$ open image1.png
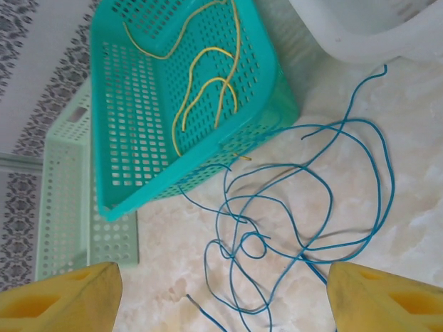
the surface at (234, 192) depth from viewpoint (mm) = 321
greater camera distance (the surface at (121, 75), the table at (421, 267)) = surface at (121, 75)
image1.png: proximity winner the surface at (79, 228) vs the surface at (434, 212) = surface at (434, 212)
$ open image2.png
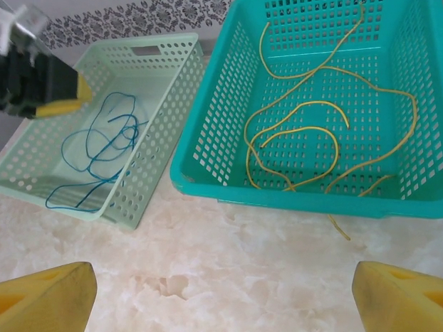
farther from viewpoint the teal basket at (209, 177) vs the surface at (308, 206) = teal basket at (209, 177)
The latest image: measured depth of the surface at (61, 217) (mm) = 455
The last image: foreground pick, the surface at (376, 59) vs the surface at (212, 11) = surface at (376, 59)
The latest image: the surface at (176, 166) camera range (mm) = 296
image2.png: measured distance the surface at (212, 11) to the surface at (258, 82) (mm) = 181
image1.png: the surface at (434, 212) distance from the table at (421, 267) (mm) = 39
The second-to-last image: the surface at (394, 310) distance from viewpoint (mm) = 61
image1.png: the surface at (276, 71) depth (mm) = 175
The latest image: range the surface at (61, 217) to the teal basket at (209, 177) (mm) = 283
